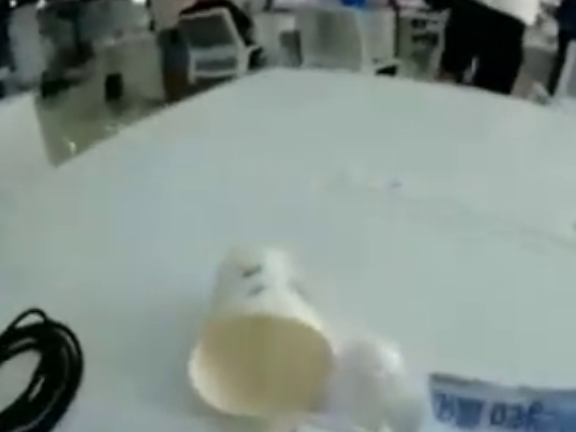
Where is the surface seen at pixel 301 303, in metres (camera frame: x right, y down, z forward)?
(0.006, 0.041, 0.191)

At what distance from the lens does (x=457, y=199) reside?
15.24 inches

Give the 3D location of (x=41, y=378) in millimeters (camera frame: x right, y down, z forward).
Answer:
(-159, 95, 211)

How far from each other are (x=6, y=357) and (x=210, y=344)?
18.5cm

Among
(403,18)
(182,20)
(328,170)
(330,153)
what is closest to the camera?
(328,170)

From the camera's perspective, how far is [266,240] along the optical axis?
342 mm

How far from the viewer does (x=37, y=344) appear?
0.814 ft

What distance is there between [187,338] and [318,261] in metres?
0.116

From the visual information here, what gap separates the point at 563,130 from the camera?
0.614 metres

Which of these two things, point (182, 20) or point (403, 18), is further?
point (403, 18)

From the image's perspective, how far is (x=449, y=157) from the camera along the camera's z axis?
48.3cm

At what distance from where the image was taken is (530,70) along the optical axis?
2323 mm

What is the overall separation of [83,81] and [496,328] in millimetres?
4996

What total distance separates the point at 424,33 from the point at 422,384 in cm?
309.4

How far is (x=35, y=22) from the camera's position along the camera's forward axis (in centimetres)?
355.7

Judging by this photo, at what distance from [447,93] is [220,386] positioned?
0.789 meters

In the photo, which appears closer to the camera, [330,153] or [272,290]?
[272,290]

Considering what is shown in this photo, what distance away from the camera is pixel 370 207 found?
379mm

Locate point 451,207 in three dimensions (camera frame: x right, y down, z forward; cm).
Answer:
(15.7, -1.2, 37.4)

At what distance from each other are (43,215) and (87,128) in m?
3.565

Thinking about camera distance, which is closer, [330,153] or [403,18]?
[330,153]

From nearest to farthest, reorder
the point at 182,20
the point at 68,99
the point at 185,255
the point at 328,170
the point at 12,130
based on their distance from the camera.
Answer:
the point at 185,255
the point at 328,170
the point at 12,130
the point at 182,20
the point at 68,99

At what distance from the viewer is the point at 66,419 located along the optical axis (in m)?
0.196
